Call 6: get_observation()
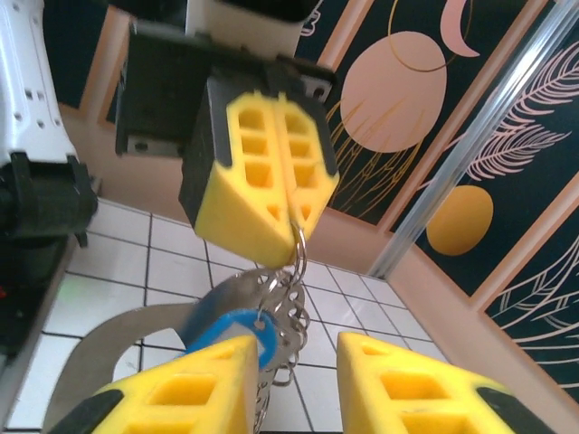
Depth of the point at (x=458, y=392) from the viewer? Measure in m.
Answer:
0.061 m
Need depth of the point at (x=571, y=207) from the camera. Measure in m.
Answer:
0.653 m
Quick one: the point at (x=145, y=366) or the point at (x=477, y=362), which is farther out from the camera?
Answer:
The point at (x=477, y=362)
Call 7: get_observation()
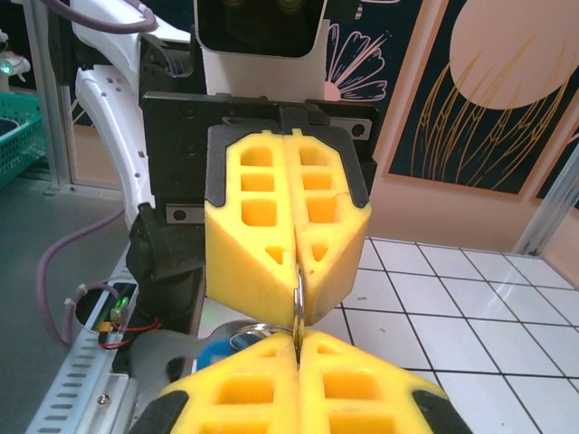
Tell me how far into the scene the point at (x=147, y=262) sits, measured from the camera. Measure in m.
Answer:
0.357 m
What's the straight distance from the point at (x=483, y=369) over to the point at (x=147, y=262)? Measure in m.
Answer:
0.443 m
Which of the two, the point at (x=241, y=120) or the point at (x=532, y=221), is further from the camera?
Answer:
The point at (x=532, y=221)
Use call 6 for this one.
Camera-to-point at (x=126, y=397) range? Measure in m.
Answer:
0.063 m
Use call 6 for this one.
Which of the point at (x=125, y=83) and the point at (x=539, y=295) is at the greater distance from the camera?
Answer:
The point at (x=539, y=295)
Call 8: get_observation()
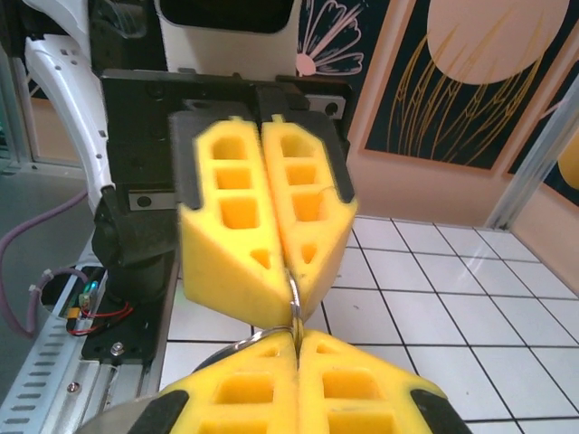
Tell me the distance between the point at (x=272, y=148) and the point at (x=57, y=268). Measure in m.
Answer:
0.454 m
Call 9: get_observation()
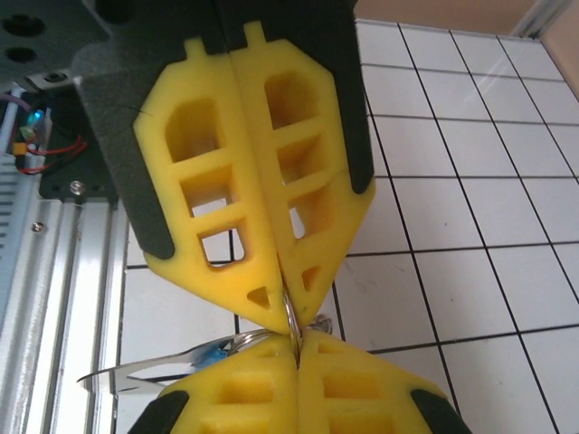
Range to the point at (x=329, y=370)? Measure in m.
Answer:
0.071 m
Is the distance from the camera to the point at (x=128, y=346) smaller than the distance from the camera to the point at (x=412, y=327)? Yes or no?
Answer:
Yes
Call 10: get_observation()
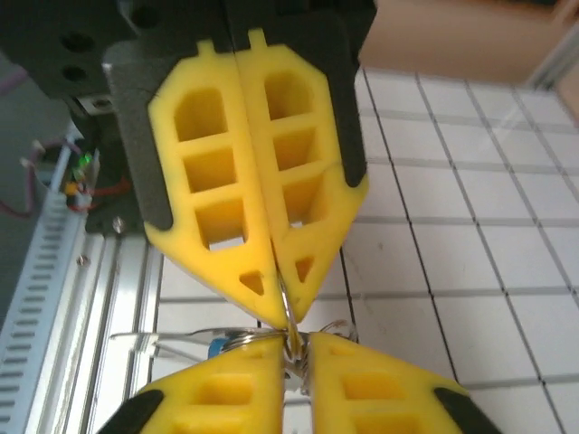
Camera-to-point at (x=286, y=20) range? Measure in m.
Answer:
0.077 m
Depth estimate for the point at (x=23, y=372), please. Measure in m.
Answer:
0.300 m
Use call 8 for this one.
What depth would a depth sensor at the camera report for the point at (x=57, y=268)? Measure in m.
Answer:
0.451 m
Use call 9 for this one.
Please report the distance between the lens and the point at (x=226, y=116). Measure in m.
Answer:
0.066 m
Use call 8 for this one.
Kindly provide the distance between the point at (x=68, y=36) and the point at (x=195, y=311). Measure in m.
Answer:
0.330 m
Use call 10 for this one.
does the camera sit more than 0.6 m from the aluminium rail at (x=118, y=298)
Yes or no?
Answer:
No
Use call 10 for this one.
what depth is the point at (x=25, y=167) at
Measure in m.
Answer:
0.391 m
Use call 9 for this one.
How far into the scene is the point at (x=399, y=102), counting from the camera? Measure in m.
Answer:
0.508 m
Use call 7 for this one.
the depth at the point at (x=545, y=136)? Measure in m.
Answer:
0.714 m
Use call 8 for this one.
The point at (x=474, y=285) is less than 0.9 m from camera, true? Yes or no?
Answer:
Yes
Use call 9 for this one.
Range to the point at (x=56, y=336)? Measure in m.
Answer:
0.293 m
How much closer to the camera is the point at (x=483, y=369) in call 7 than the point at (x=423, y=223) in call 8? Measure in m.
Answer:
0.281 m
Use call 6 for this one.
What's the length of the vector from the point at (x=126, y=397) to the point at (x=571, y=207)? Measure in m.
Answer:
0.809 m
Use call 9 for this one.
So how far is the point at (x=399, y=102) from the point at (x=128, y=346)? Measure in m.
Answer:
0.452 m
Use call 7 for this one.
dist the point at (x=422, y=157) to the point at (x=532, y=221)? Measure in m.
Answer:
0.333 m
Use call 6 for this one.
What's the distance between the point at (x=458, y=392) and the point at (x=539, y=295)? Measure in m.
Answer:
0.744 m
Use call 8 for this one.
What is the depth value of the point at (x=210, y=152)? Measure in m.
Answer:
0.106 m
